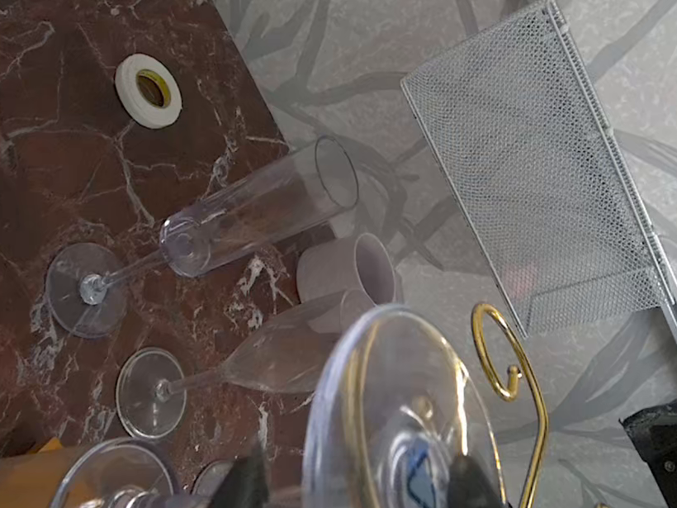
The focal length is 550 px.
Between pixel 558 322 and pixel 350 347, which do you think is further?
pixel 558 322

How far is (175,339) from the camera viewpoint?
1.694 ft

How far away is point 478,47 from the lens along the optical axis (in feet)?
2.068

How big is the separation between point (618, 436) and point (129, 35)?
2.775 ft

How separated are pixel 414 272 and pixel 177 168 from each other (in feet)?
1.384

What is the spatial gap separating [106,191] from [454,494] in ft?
1.538

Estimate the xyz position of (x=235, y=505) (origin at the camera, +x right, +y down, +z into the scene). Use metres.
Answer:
(-0.014, 0.033, 0.085)

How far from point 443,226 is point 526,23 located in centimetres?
29.9

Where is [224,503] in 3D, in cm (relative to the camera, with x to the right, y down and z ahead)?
(-1.6, 3.3, 8.7)

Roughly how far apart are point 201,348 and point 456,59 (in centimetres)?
41.6

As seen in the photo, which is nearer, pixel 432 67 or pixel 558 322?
pixel 432 67

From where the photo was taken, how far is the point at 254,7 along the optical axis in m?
0.761

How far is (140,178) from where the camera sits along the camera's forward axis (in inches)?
20.74

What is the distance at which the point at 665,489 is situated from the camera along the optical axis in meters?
0.355

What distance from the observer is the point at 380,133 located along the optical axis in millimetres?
781

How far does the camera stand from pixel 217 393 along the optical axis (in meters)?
0.542

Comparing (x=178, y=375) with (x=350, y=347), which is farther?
(x=178, y=375)

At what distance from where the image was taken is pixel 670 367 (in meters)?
0.784

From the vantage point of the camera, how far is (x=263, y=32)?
0.775 m

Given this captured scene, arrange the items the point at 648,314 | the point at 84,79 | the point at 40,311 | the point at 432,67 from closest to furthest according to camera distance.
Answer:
the point at 40,311
the point at 84,79
the point at 432,67
the point at 648,314

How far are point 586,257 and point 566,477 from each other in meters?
0.386

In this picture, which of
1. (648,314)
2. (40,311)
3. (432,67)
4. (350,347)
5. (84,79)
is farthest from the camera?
(648,314)

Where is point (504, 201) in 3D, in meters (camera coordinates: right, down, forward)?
(0.221, -0.069, 0.731)
